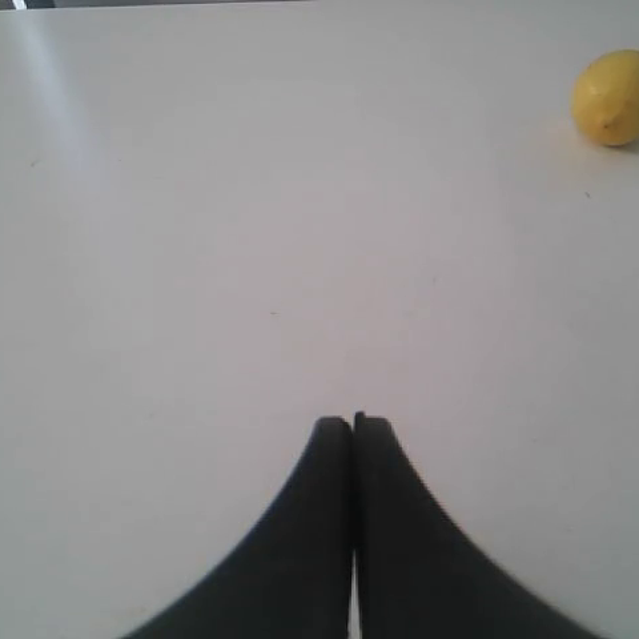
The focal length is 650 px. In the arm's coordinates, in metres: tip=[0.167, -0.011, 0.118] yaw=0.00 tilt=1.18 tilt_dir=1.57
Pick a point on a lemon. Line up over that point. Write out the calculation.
Lemon: at (621, 96)
Spot straight below the gripper: below the picture
Offset right in the picture ≈ 0.154 m
Offset up in the picture ≈ 0.279 m
Picture right, in the arm's axes = (cos(yaw), sin(yaw)) = (cos(0.00), sin(0.00)) = (1.000, 0.000)
Picture up, in the arm's axes = (-sin(yaw), cos(yaw)) = (0.000, 1.000)
Move = offset right · picture right + offset up · picture up = 0.154 · (1.000, 0.000) + 0.279 · (0.000, 1.000) = (0.154, 0.279) m
Goal = tip + move = (0.167, -0.011) + (0.154, 0.279) = (0.321, 0.268) m
Distance to move = √(0.154² + 0.279²) = 0.319 m
Lined up to begin with (within 0.02 m)? 0.319 ≥ 0.02, so no
